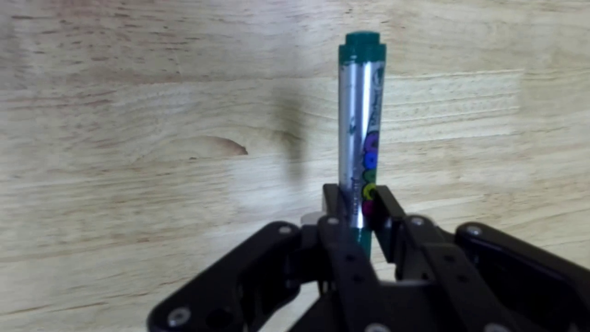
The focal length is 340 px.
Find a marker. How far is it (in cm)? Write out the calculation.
Position in the image: (360, 120)
Opposite edges: (338, 142), (378, 143)
Apparent span = √((378 − 338)² + (143 − 142)²) = 40 px
Real span ≈ 1.8 cm
Depth = focal length × real span ÷ apparent span = 340 × 1.8 ÷ 40 = 15.3 cm
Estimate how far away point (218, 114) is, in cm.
22.7
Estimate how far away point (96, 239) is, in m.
0.233
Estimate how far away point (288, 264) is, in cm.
11.7
